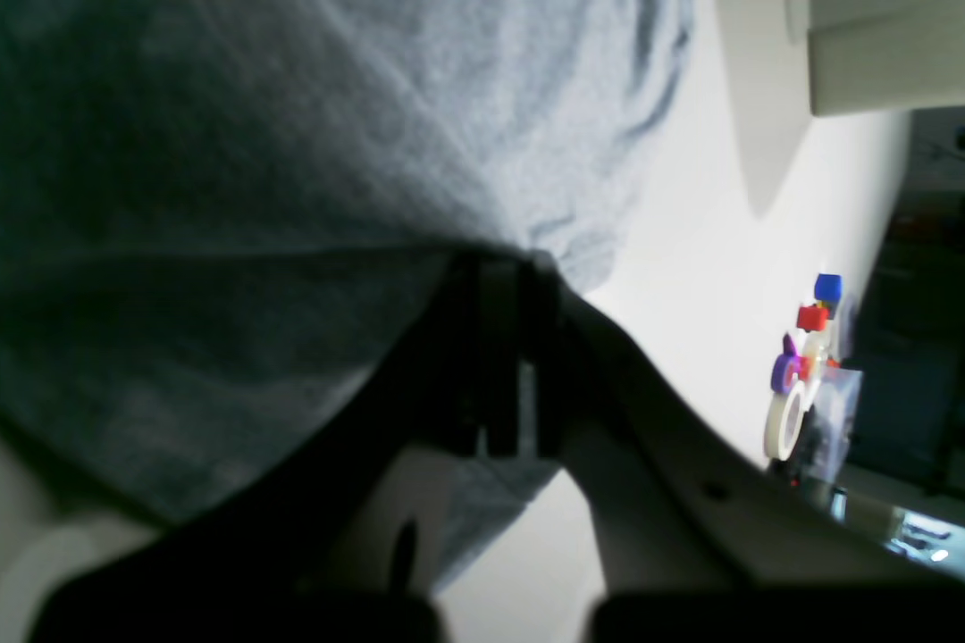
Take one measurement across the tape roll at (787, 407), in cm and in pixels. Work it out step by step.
Actual size ≈ 10.3 cm
Opposite edges: (776, 459), (791, 387)
Size in the image = √((791 - 776)² + (459 - 387)²) = 74 px
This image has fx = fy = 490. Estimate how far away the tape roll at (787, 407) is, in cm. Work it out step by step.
Distance from the camera = focal length × actual size / size in the image = 490 × 10.3 / 74 = 68.2 cm
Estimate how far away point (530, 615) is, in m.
0.298
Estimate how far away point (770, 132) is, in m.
0.456
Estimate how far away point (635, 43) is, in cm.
24.5
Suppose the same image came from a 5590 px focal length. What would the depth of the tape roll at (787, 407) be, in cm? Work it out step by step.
Distance from the camera = focal length × actual size / size in the image = 5590 × 10.3 / 74 = 778.1 cm
